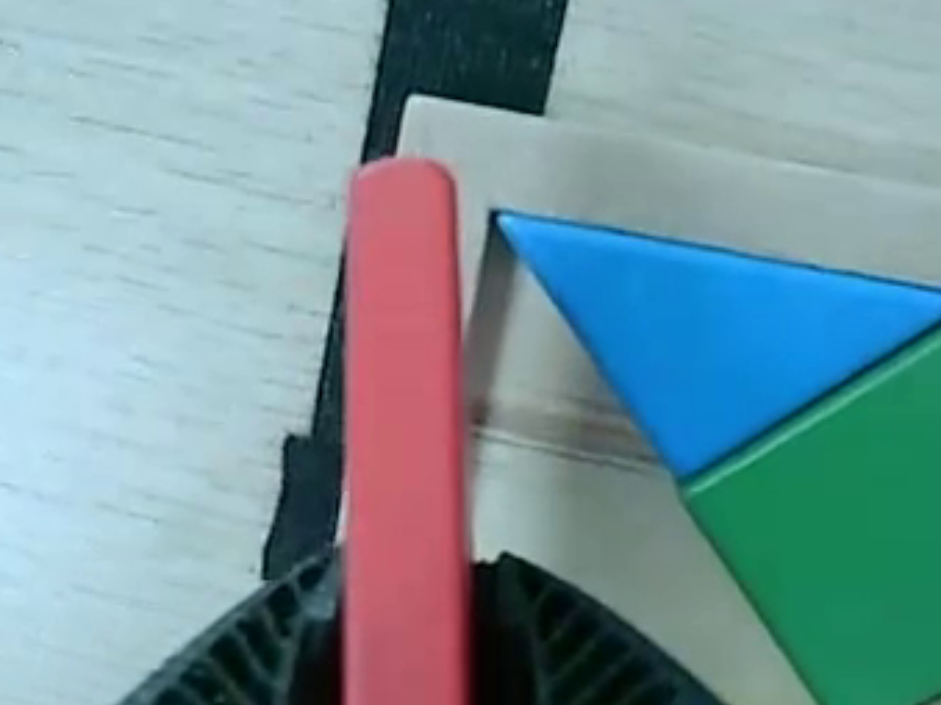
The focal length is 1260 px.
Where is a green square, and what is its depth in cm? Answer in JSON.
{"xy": [903, 514], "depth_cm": 13.5}
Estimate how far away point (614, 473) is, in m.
0.14
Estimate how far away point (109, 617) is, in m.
0.16
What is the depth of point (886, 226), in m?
0.13
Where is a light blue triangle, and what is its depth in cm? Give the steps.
Pixel: (695, 323)
Edge pixels: (689, 475), (730, 254)
Span in pixels = sqrt((730 - 689)^2 + (475 - 254)^2) = 225 px
True span: about 2.4 cm
Distance from the camera = focal length * true span / span in pixels = 1260 * 2.4 / 225 = 13.4 cm
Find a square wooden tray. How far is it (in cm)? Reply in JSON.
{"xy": [792, 209], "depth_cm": 13.4}
